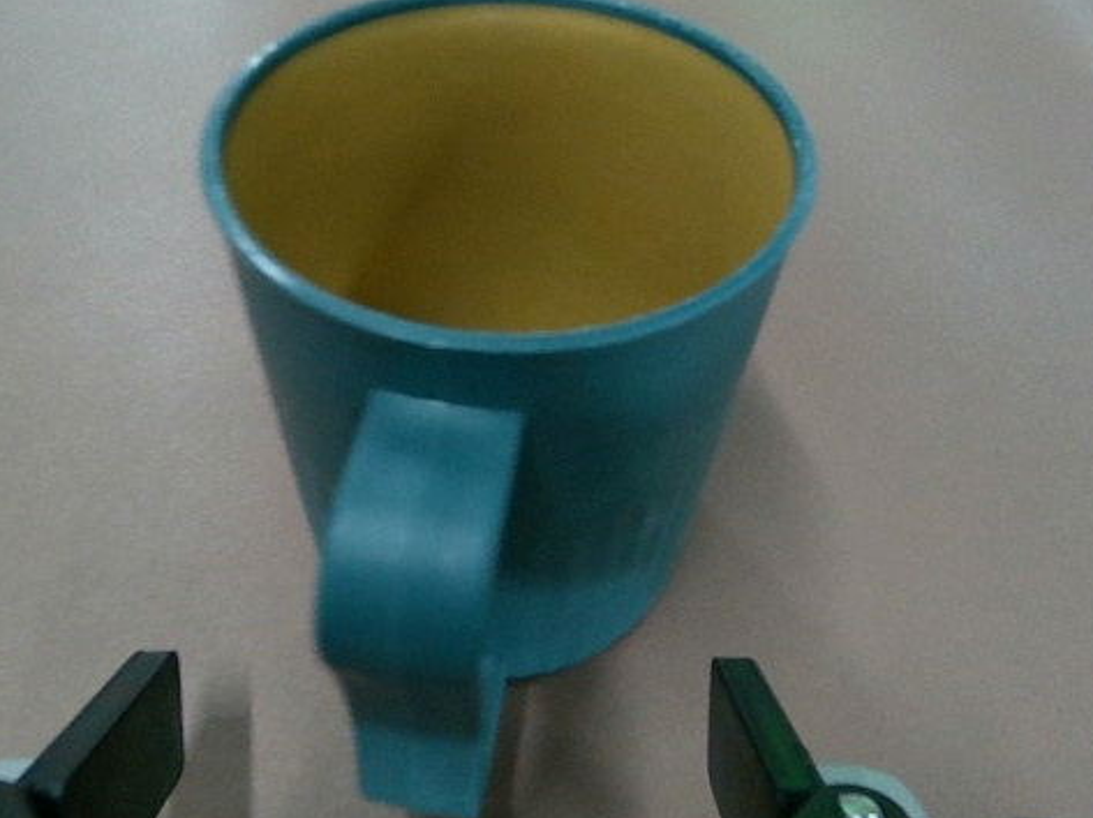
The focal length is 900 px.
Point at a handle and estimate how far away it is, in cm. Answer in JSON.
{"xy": [414, 532], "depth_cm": 9.2}
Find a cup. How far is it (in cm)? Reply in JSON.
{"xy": [511, 206], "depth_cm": 17.0}
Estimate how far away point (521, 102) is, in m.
0.15
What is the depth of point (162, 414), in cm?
20.3
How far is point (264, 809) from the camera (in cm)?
14.7
